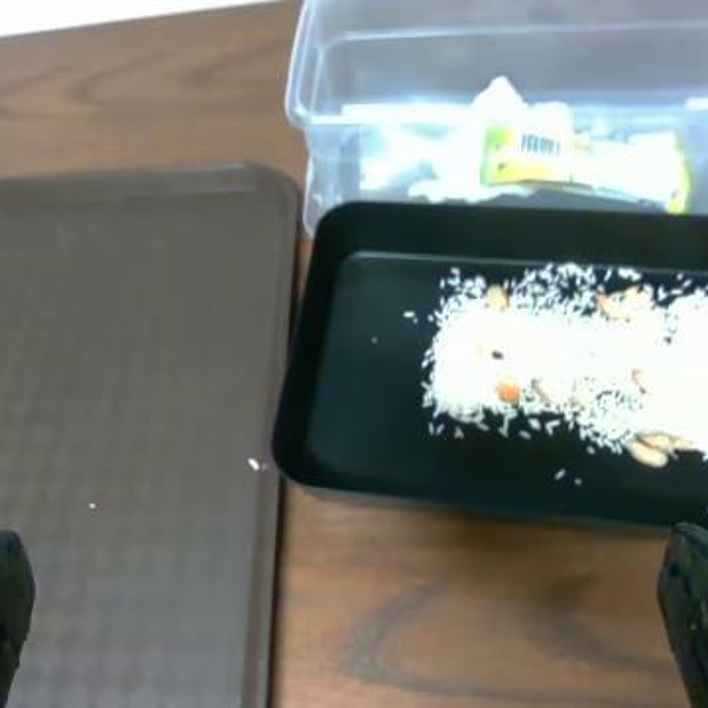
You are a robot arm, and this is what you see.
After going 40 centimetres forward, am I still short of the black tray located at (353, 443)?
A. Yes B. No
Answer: B.
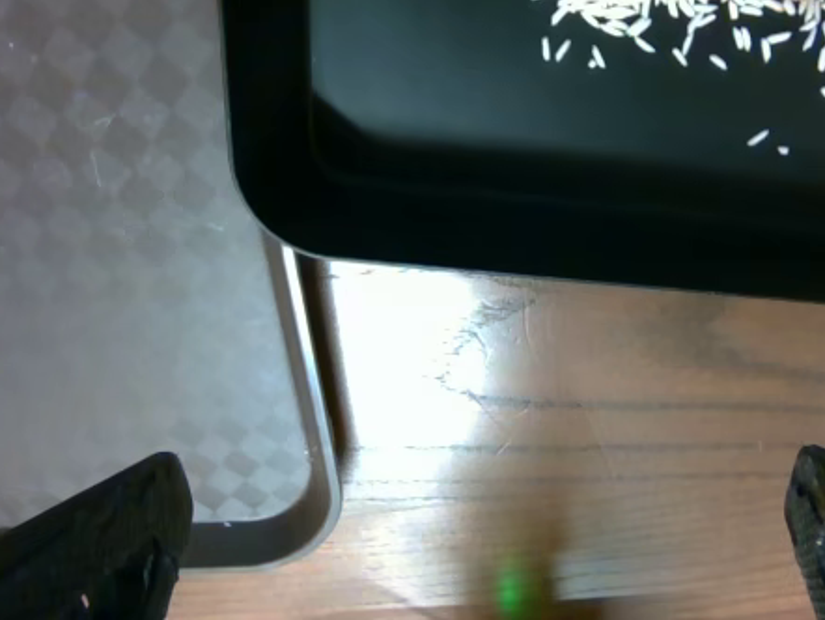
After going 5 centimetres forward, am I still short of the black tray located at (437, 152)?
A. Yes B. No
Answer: A.
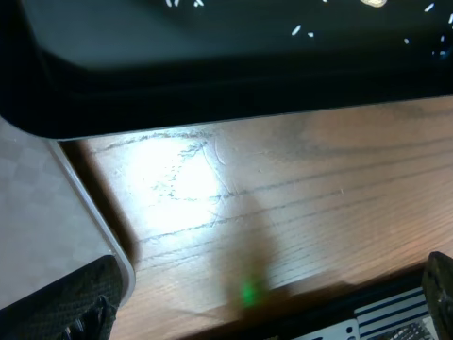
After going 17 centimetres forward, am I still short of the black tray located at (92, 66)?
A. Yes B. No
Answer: B.
